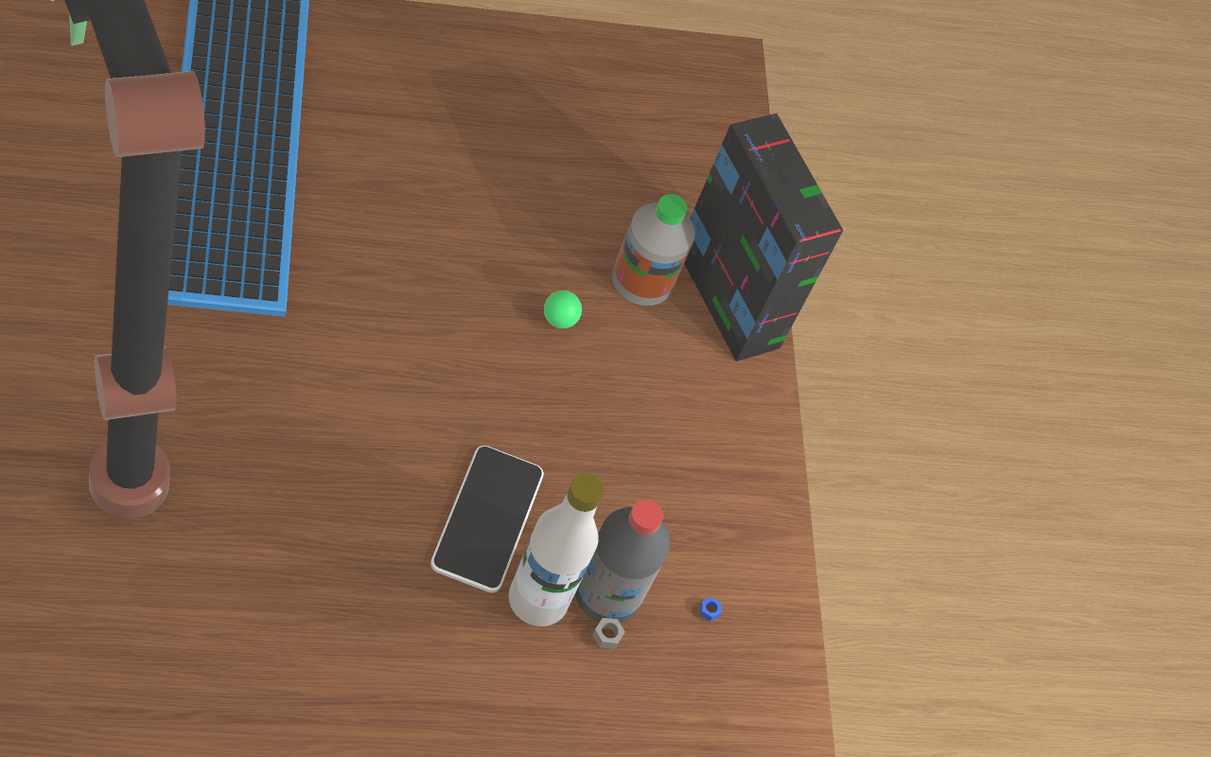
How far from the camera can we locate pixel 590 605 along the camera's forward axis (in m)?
2.09

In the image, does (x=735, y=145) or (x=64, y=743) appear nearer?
(x=64, y=743)

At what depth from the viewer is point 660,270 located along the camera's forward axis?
88.86 inches

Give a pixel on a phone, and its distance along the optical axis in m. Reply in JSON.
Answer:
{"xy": [487, 519], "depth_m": 2.133}

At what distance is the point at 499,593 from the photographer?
2.10 m

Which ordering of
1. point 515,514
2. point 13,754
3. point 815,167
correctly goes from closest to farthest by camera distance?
1. point 13,754
2. point 515,514
3. point 815,167

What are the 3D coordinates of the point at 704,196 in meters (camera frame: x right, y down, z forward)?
(0.104, -0.191, 2.268)

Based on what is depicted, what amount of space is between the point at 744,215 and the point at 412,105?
42.3 centimetres

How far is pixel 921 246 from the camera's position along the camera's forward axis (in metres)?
3.60

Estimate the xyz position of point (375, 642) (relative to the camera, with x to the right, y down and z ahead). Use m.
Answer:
(-0.218, 0.251, 2.049)

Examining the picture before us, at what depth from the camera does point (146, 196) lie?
1.63m

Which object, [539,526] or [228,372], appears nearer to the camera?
[539,526]

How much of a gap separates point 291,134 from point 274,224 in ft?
0.39

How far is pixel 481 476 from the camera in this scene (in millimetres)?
2156

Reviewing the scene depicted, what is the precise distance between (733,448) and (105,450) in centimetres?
63.8

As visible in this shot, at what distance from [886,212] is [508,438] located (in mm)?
1576

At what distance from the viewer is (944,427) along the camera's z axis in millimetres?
3425

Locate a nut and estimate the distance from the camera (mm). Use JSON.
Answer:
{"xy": [712, 604], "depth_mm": 2141}

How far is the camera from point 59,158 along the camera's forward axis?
7.388 feet
